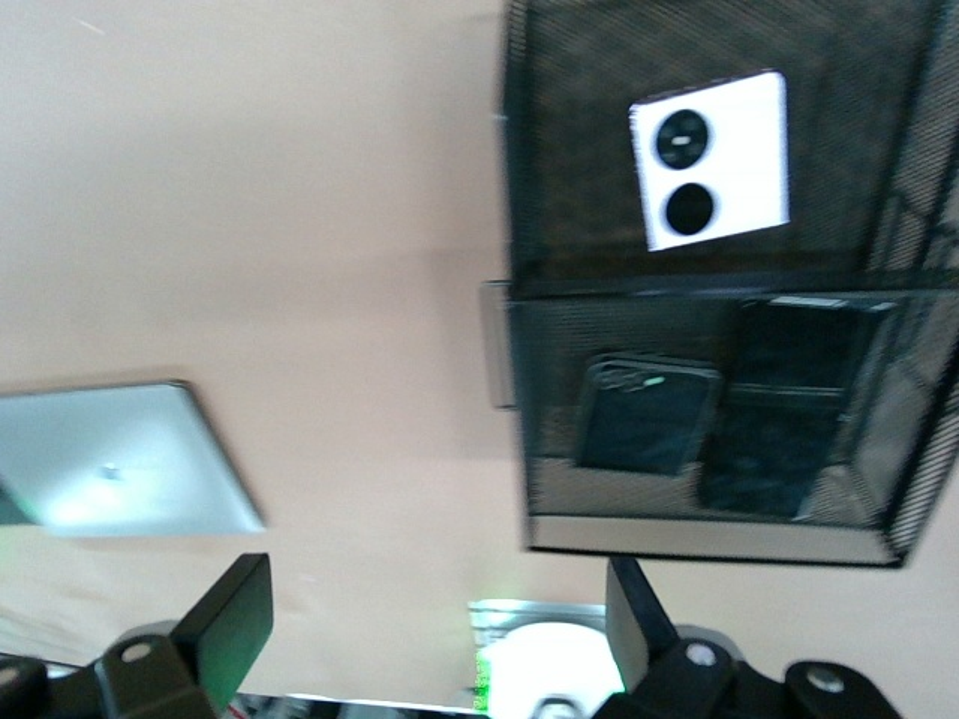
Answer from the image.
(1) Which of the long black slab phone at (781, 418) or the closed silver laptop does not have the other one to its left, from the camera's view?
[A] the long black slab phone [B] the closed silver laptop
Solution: B
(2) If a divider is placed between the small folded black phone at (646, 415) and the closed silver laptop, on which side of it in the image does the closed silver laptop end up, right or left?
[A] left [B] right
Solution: A
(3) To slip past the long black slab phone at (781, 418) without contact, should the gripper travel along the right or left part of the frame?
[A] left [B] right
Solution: A
